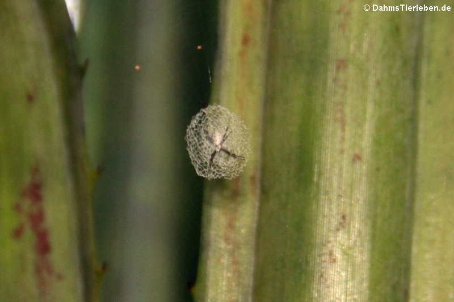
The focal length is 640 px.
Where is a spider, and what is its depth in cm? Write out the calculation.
Position in the image: (219, 145)
Edge pixels: (213, 133), (241, 160)
Size in pixels = √((241 − 213)² + (160 − 133)²) = 39 px
Physical size ≈ 1.1 cm
Distance = focal length × physical size / size in pixels = 640 × 1.1 / 39 = 18.1 cm
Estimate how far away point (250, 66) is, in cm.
16.2
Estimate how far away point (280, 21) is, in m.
0.163
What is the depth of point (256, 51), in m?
0.162
